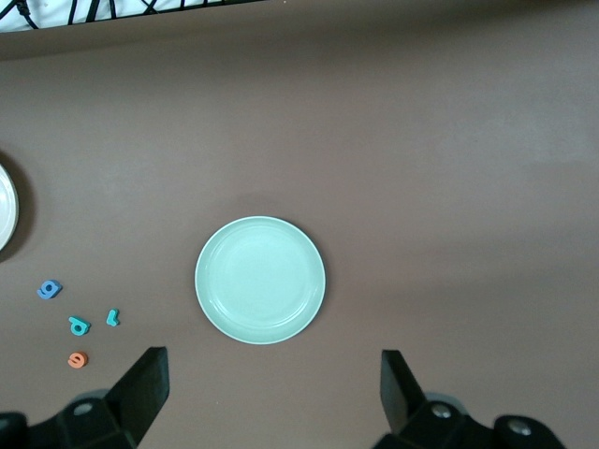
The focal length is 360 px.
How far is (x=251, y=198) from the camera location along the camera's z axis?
22.31 inches

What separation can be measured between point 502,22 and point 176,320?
68.2 centimetres

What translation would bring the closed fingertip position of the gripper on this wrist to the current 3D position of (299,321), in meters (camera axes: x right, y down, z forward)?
(0.006, 0.089, 0.402)

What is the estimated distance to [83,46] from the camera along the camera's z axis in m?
0.552

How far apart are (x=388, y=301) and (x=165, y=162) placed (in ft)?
1.362

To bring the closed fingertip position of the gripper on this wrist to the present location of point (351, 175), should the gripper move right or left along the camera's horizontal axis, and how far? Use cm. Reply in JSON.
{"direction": "right", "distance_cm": 8.7}

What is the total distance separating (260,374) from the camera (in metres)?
0.591

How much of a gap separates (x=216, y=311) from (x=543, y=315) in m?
0.520

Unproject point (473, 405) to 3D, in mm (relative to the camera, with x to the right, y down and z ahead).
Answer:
(280, 294, 587)

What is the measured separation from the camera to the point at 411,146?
0.555 m

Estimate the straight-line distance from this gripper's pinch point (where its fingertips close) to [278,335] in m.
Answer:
0.421

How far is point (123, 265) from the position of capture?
0.579m

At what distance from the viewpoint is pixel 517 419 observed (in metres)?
0.096

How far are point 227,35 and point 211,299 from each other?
0.408 metres

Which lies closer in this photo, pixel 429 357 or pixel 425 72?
pixel 425 72

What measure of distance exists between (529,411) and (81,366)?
737 mm

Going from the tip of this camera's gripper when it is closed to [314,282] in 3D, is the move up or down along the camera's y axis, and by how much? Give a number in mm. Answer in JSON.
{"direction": "down", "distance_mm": 27}

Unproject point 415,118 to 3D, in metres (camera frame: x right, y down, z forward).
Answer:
(0.173, -0.165, 0.552)

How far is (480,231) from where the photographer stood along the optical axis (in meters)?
0.564

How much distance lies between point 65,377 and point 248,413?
1.019 ft

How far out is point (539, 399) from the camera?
1.915 feet

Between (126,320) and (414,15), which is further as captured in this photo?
(126,320)

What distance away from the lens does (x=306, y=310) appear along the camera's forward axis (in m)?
0.565

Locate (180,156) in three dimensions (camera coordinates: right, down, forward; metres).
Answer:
(-0.190, -0.108, 0.563)
